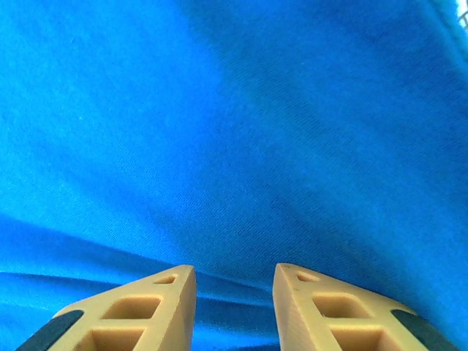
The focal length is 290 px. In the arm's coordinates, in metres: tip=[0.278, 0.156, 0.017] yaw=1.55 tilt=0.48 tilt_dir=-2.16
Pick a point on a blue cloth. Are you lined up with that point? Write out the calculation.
Blue cloth: at (235, 138)
Where the gripper would land: (243, 270)
Gap right in the picture ~ -0.002 m
Gap up in the picture ~ 0.045 m
Picture right, in the arm's axes = (cos(yaw), sin(yaw)) = (cos(1.55), sin(1.55)) = (0.021, 1.000)
Picture up, in the arm's axes = (-sin(yaw), cos(yaw)) = (-1.000, 0.021)
Move = gap right * picture right + gap up * picture up = -0.002 * (0.021, 1.000) + 0.045 * (-1.000, 0.021) = (-0.045, -0.001) m
Target = tip + move = (0.278, 0.156) + (-0.045, -0.001) = (0.233, 0.155) m
Distance to move = sqrt((-0.045)**2 + (-0.001)**2) = 0.045 m
Lined up (within 0.02 m)? 0.045 >= 0.02, so no
